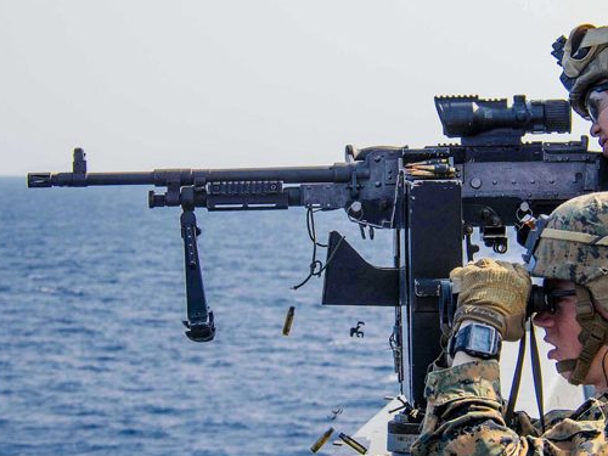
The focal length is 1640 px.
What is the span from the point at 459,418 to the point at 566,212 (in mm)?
668

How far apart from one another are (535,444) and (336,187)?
4483 millimetres

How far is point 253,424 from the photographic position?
3210cm

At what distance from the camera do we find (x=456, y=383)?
185 inches

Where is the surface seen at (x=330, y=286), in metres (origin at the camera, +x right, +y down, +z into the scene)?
(0.11, 0.24, 6.91)

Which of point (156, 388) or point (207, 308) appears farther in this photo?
point (156, 388)

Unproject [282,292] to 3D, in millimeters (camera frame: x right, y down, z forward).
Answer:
(-828, 2516, 64313)

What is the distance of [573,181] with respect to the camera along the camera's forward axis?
7.98 m

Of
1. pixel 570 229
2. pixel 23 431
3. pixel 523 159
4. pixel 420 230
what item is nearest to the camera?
pixel 570 229

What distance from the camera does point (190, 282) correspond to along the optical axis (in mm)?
8646

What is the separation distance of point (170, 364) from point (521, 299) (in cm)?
3851

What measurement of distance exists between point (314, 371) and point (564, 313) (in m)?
35.4

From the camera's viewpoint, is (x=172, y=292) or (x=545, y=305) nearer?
(x=545, y=305)

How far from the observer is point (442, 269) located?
20.4 feet

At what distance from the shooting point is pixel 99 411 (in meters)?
34.9

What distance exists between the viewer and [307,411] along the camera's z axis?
33549mm

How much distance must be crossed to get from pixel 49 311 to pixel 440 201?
50.5m

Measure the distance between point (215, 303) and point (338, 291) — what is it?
171 feet

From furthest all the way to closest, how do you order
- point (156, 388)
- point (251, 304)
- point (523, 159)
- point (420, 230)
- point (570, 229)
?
point (251, 304)
point (156, 388)
point (523, 159)
point (420, 230)
point (570, 229)

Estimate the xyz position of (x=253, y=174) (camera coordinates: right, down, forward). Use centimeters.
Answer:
(-28, -30, 911)

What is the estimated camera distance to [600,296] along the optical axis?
455 centimetres

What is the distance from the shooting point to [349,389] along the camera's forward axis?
3619 centimetres
